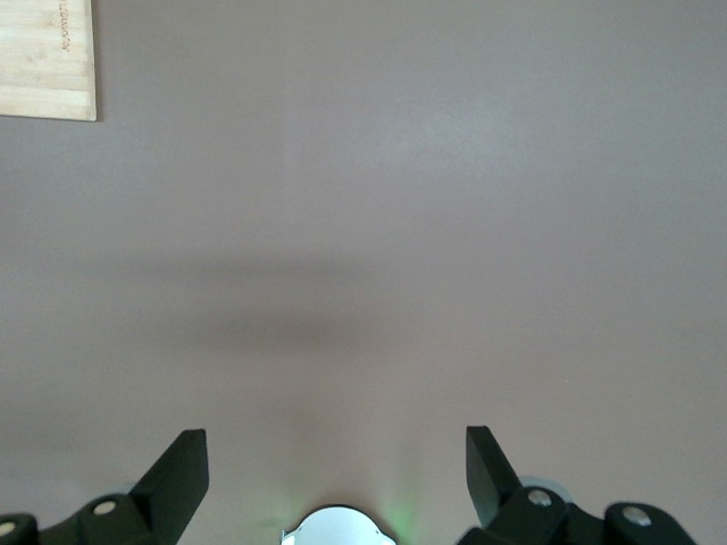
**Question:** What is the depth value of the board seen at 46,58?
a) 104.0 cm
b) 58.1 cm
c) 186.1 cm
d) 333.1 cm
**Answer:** b

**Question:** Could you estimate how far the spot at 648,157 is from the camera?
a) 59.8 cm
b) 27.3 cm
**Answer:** a

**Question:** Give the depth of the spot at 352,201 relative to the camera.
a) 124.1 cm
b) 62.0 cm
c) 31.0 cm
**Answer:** b

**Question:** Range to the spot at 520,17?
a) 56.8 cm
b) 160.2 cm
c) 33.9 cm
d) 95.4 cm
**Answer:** a

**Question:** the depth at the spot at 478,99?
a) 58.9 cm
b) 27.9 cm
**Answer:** a

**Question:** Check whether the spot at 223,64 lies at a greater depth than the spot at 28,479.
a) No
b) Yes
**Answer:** a

